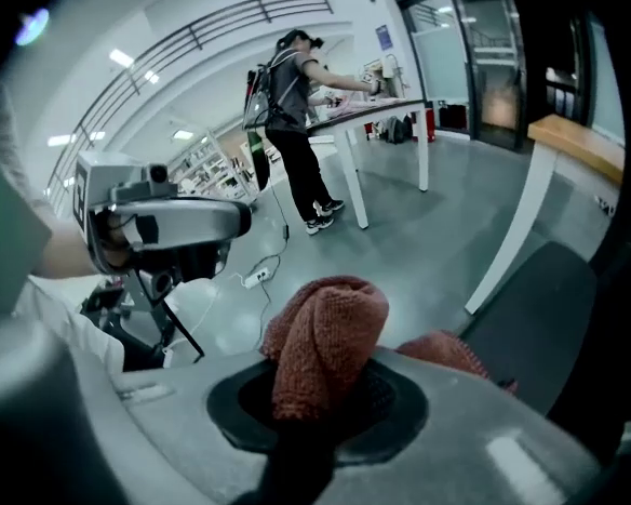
| depth reading for the reddish-brown knitted cloth at <325, 345> (mm) | 68 |
| farther item, pixel <324, 123> vs pixel <407, 253> | pixel <407, 253> |
| nearer the camera, pixel <231, 255> or pixel <231, 231> | pixel <231, 231> |
| pixel <279, 262> depth (from camera) (mm) | 1324 |
| lens-to-pixel <292, 234> distance (mm) | 1538 |
| range to pixel <211, 354> (mm) | 940 |
| straight-line distance the reddish-brown knitted cloth at <325, 345> to pixel <231, 255> (mm) | 1950 |
